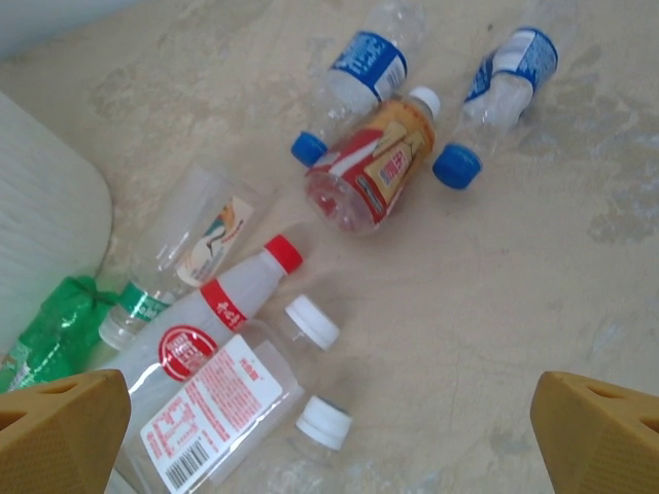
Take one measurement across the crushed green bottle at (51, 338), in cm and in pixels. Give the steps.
Real size ≈ 5.8 cm
Endpoints: (30, 324), (88, 362)
Apparent size = √((88 − 30)² + (362 − 324)²) = 69 px
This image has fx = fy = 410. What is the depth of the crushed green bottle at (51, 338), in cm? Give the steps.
Depth = focal length × real size ÷ apparent size = 410 × 5.8 ÷ 69 = 34.5 cm
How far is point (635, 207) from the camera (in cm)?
27.9
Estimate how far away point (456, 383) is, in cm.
26.9
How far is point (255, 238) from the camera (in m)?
0.351
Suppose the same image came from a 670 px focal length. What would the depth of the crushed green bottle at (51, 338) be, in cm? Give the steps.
Depth = focal length × real size ÷ apparent size = 670 × 5.8 ÷ 69 = 56.3 cm
